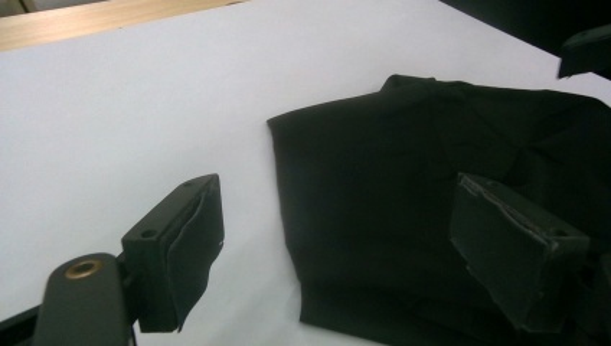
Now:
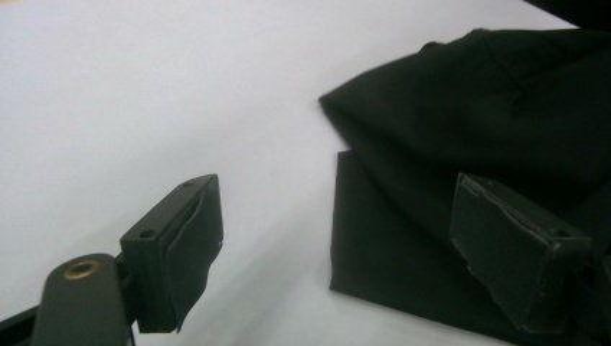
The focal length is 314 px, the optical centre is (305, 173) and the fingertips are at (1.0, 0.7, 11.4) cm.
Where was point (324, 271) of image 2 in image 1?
[295, 304]
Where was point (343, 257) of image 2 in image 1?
[313, 288]
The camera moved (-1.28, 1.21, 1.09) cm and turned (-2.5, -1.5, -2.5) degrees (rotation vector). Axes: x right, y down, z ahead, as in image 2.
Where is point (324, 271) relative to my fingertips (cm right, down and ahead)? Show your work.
In image 1: (295, 304)
Lens distortion: small
Corrected for the turn = (295, 304) rotated by (2.5, 1.5, 2.5) degrees = (298, 288)
Parallax in x = 298 - 324 = -26 px
Pixels from centre = 298 - 305 = -7 px
Depth = (focal length × move right - pixels from centre × move ahead) / parallax = (314 × (-1.28) - (-7) × 1.09) / (-26) = (-401.92 - (-7.63)) / (-26) = -394.29 / (-26) = 15.2 cm
Right of the camera = (x - centre x) × depth / focal length = (324 - 305) × 15.2 / 314 = 0.9 cm
Down from the camera = (y - centre y) × depth / focal length = (271 - 173) × 15.2 / 314 = 4.7 cm
From the fingertips = (right, down, depth) - fingertips = (0.9, 4.7, 15.2) - (1.0, 0.7, 11.4) = (-0.1, 4.0, 3.8) cm
If I closed now, would that point be between the fingertips? no
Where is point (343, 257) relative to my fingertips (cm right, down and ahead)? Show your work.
In image 1: (313, 288)
Lens distortion: small
Corrected for the turn = (313, 288) rotated by (2.5, 1.5, 2.5) degrees = (316, 273)
Parallax in x = 316 - 343 = -27 px
Pixels from centre = 316 - 305 = 11 px
Depth = (focal length × move right - pixels from centre × move ahead) / parallax = (314 × (-1.28) - 11 × 1.09) / (-27) = (-401.92 - 11.99) / (-27) = -413.91 / (-27) = 15.3 cm
Right of the camera = (x - centre x) × depth / focal length = (343 - 305) × 15.3 / 314 = 1.9 cm
Down from the camera = (y - centre y) × depth / focal length = (257 - 173) × 15.3 / 314 = 4.1 cm
From the fingertips = (right, down, depth) - fingertips = (1.9, 4.1, 15.3) - (1.0, 0.7, 11.4) = (0.9, 3.4, 3.9) cm
If I closed now, would that point be between the fingertips? no
